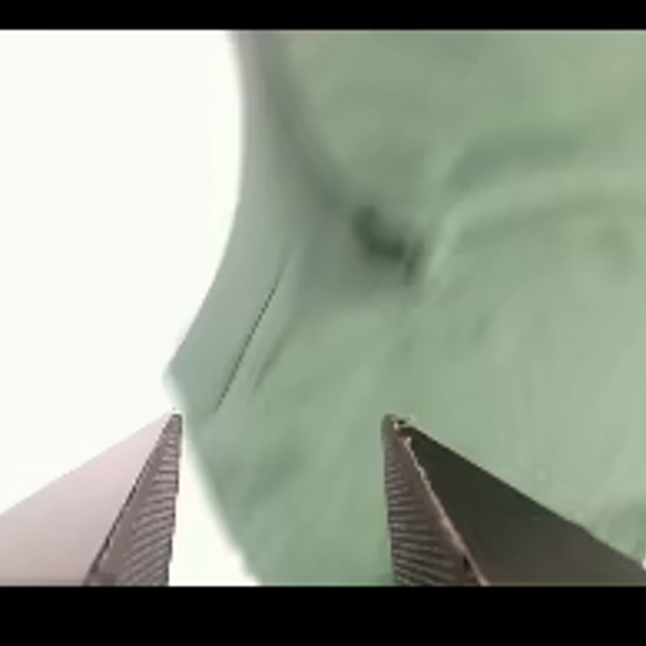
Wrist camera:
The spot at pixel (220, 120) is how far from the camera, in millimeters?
224 mm
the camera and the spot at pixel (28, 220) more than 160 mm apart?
Yes
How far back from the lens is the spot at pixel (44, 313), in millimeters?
225 mm
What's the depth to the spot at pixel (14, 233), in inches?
8.3 in
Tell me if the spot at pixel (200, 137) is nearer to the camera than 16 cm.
No
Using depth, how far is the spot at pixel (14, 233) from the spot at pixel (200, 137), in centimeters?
5.7 cm
